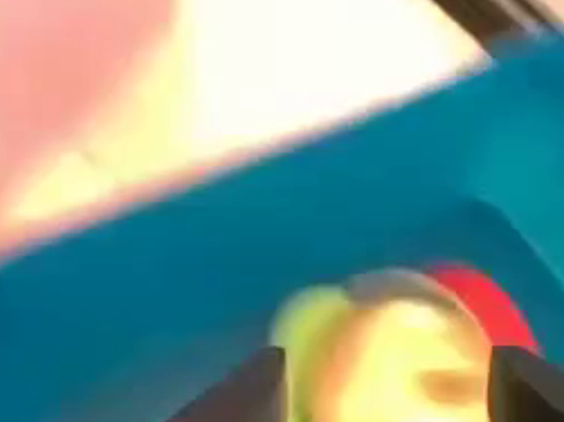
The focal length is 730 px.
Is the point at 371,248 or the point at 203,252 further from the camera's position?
the point at 371,248

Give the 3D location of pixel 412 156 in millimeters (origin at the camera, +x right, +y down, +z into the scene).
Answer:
(34, -14, 190)

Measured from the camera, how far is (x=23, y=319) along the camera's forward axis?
15.0 centimetres

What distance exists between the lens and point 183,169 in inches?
8.83

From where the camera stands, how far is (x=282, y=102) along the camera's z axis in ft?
0.812

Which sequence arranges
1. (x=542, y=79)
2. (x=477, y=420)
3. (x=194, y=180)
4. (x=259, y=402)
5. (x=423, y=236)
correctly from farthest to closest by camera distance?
(x=423, y=236)
(x=542, y=79)
(x=477, y=420)
(x=194, y=180)
(x=259, y=402)

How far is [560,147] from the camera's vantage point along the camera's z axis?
20.8cm

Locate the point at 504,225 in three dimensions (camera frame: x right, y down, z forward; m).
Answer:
(0.072, 0.005, 0.230)

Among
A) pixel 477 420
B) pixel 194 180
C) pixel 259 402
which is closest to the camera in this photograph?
pixel 259 402

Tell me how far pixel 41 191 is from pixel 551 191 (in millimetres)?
150

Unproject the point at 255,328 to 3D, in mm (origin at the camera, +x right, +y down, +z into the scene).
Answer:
(-7, 33, 199)

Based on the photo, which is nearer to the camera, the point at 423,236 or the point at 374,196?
the point at 374,196

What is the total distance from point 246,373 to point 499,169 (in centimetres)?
15.1

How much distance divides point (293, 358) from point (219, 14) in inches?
5.43

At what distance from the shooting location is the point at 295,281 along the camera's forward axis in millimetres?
201

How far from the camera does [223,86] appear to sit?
24.5cm

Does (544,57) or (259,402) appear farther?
(544,57)

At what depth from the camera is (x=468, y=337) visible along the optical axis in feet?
0.593

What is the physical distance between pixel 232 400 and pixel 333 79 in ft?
0.620

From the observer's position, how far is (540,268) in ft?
0.738

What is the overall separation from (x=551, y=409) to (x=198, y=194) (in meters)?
0.091

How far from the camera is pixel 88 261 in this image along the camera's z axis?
0.149 m

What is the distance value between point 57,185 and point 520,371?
0.512ft
